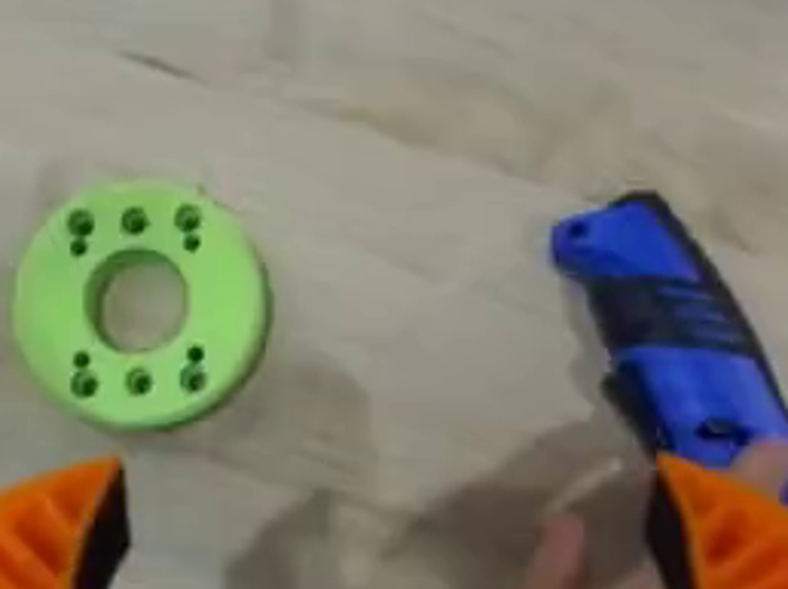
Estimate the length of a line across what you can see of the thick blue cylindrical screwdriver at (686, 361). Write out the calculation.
True size ≈ 4.8 cm
Endpoints: (615, 402), (749, 327)
Size in pixels = √((749 − 615)² + (402 − 327)²) = 154 px
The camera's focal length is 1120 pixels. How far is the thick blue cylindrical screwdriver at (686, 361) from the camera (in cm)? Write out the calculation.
Depth = focal length × true size / size in pixels = 1120 × 4.8 / 154 = 34.9 cm
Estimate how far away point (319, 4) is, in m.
0.393
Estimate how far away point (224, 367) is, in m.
0.380
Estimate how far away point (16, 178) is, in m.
0.392
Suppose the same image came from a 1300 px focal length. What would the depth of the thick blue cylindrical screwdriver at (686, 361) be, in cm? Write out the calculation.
Depth = focal length × true size / size in pixels = 1300 × 4.8 / 154 = 40.5 cm
